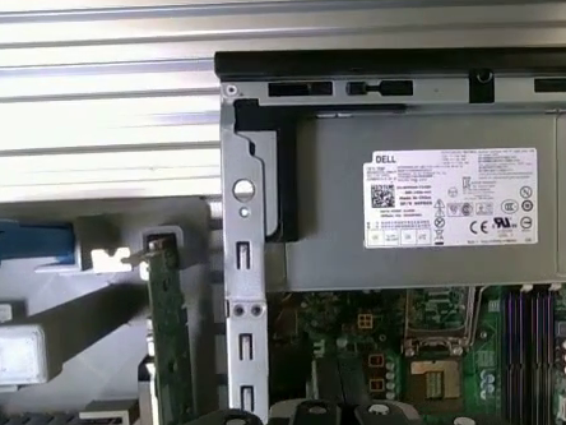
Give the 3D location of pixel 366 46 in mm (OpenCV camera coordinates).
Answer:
(62, -122, 375)

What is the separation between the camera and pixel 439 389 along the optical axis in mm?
361

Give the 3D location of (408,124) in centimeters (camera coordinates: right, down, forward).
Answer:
(5.5, -3.9, 22.2)

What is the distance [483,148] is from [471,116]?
0.015 m

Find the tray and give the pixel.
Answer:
[59,306]

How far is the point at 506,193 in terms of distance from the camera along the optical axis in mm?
221

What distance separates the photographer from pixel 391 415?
116 millimetres

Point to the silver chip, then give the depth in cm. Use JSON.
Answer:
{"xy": [3, 351], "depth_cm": 23.8}

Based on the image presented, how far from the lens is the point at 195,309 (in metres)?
0.378

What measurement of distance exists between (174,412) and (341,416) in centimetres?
23.6

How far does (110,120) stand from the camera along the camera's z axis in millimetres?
382

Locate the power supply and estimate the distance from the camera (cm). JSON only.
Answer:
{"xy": [441, 213], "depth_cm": 22.2}

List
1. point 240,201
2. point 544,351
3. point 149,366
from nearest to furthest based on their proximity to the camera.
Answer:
point 240,201
point 149,366
point 544,351

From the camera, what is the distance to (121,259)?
258 mm

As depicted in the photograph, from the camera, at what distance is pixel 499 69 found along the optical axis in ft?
0.691

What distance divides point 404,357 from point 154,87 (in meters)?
0.272

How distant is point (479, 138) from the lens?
8.72 inches

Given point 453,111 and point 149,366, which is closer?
point 453,111

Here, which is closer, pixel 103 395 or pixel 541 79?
pixel 541 79

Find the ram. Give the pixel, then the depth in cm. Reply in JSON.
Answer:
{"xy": [27, 416], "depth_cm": 36.6}

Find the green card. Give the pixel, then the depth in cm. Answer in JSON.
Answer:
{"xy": [167, 333], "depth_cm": 31.8}
